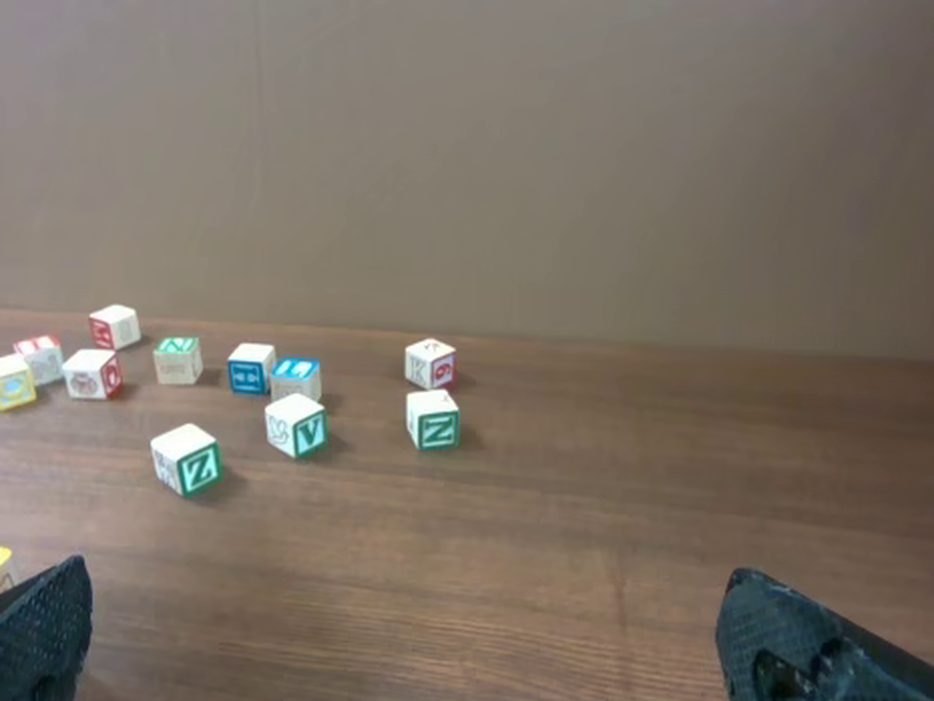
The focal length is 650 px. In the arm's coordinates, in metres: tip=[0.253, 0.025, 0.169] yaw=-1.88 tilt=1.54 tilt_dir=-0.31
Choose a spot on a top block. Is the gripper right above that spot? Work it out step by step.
Top block: pixel (432, 358)
Spot straight below the gripper: below the picture
Gap right in the picture ≈ 0.021 m
Gap up in the picture ≈ 0.402 m
Picture right, in the arm's axes = (cos(yaw), sin(yaw)) = (cos(-1.88), sin(-1.88)) = (-0.304, -0.953)
Picture up, in the arm's axes = (-sin(yaw), cos(yaw)) = (0.953, -0.304)
Move = gap right × picture right + gap up × picture up = 0.021 × (-0.304, -0.953) + 0.402 × (0.953, -0.304) = (0.377, -0.142) m
Target = tip + move = (0.253, 0.025) + (0.377, -0.142) = (0.630, -0.117) m
Distance to move = √(0.377² + (-0.142)²) = 0.403 m
Lined up (within 0.02 m)? 0.403 ≥ 0.02, so no
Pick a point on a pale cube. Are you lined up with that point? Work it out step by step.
Pale cube: pixel (185, 450)
Spot straight below the gripper: below the picture
Gap right in the picture ≈ -0.136 m
Gap up in the picture ≈ 0.267 m
Picture right, in the arm's axes = (cos(yaw), sin(yaw)) = (cos(-1.88), sin(-1.88)) = (-0.304, -0.953)
Picture up, in the arm's axes = (-sin(yaw), cos(yaw)) = (0.953, -0.304)
Move = gap right × picture right + gap up × picture up = -0.136 × (-0.304, -0.953) + 0.267 × (0.953, -0.304) = (0.296, 0.048) m
Target = tip + move = (0.253, 0.025) + (0.296, 0.048) = (0.549, 0.073) m
Distance to move = √(0.296² + 0.048²) = 0.300 m
Lined up (within 0.02 m)? 0.300 ≥ 0.02, so no
